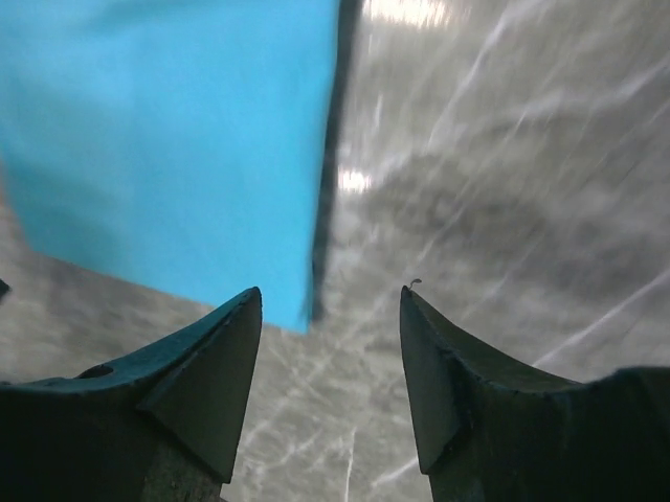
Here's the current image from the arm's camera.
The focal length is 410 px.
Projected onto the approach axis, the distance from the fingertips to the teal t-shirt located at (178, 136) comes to 86 mm.
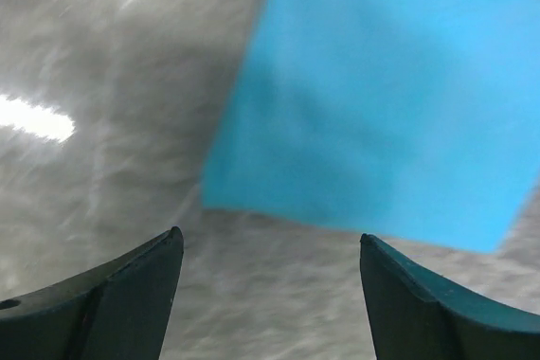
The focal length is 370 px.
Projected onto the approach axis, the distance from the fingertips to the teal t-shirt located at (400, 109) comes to 75 mm.
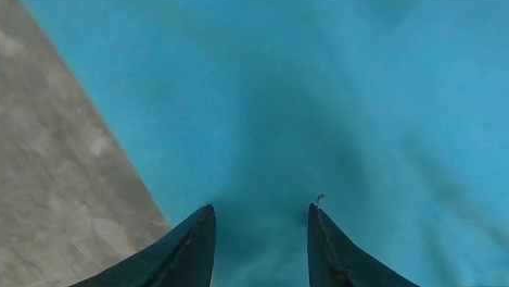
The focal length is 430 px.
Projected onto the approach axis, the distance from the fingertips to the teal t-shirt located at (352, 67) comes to 31 mm.
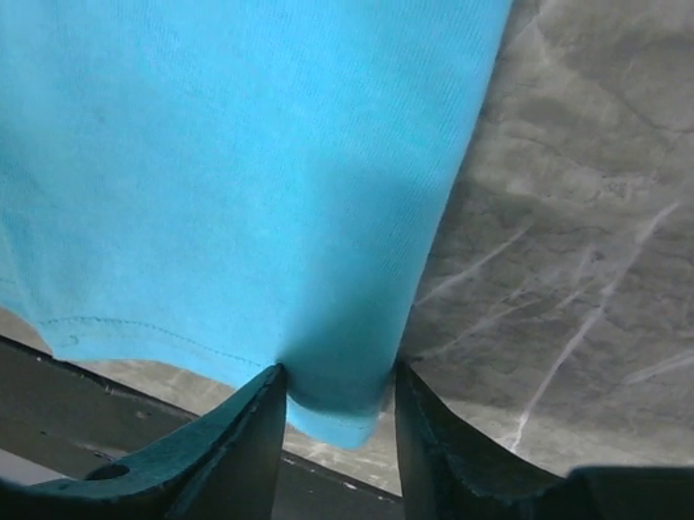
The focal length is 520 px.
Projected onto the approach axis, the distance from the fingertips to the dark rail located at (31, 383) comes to 39 mm.
